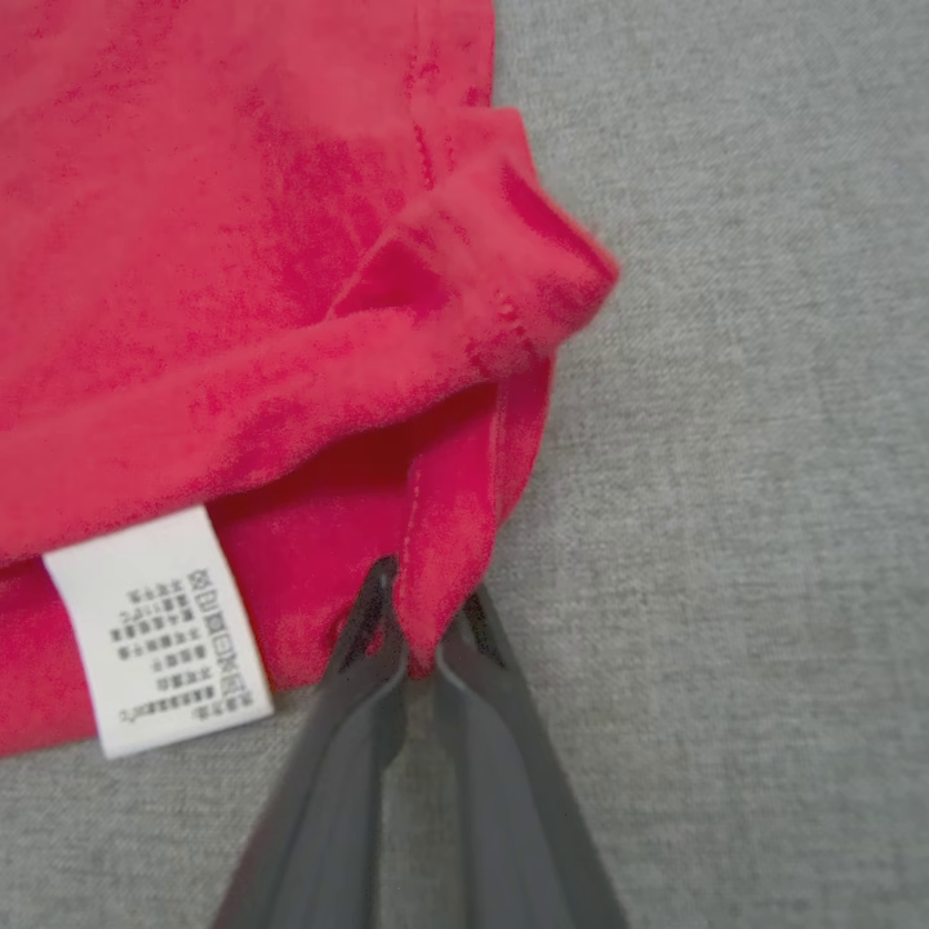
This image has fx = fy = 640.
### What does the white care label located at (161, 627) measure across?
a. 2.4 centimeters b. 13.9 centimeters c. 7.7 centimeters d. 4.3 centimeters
a. 2.4 centimeters

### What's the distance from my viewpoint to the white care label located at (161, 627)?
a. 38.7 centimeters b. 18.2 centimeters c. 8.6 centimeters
c. 8.6 centimeters

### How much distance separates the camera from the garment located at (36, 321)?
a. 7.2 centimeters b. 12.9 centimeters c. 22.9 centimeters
b. 12.9 centimeters

